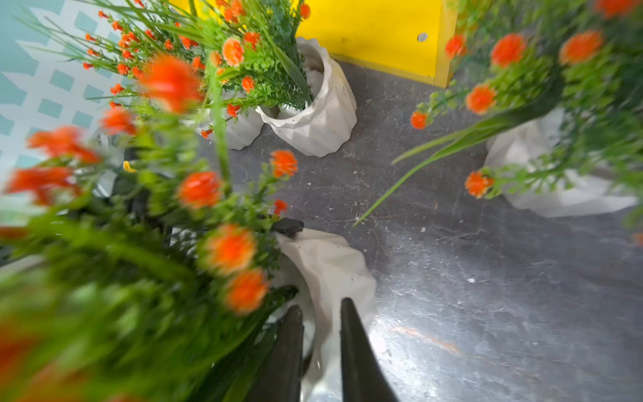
Query: Find the distance between the pot at (315, 130) and the camera.
A. 392 mm
B. 215 mm
Result: B
Query: am I lined up on the pot at (315, 130) to within 19 mm
A. Yes
B. No
Result: B
